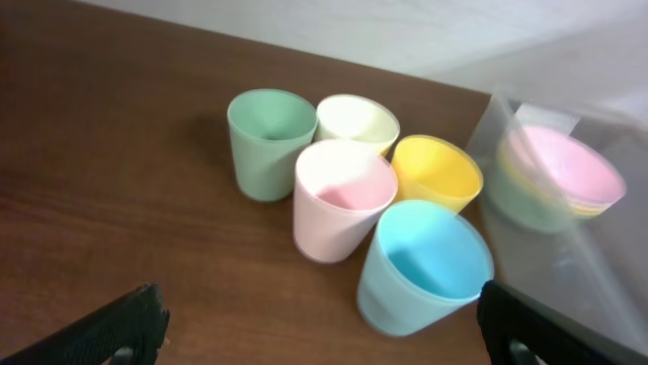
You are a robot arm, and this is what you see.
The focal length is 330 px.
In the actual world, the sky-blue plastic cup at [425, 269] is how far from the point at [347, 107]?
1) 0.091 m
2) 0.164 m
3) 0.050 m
2
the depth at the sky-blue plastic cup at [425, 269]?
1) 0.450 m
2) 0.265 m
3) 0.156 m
2
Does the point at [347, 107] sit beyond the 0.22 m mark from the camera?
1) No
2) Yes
2
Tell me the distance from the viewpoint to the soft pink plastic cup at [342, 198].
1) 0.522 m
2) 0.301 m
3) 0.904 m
2
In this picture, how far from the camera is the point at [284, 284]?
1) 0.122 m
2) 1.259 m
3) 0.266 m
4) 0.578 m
3
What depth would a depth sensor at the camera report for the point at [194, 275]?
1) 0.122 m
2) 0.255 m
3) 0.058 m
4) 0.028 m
2
